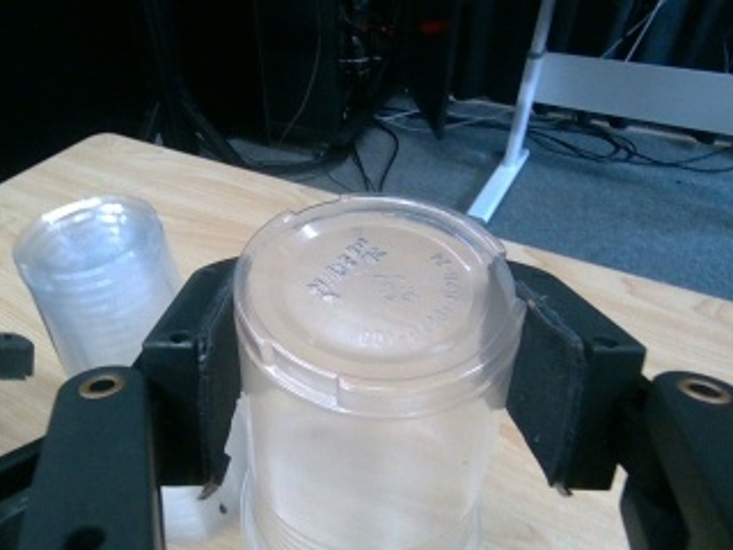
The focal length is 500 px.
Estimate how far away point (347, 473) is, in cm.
8.4
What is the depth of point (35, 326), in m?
0.396
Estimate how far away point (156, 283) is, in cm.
18.1
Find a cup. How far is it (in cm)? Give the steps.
Location: (95, 260)
Edges: (40, 311), (168, 251)
Size in the image = sqrt((168 - 40)^2 + (311 - 251)^2) = 141 px
Physical size: about 4.8 cm
Depth = focal length * physical size / size in the image = 500 * 4.8 / 141 = 17.0 cm
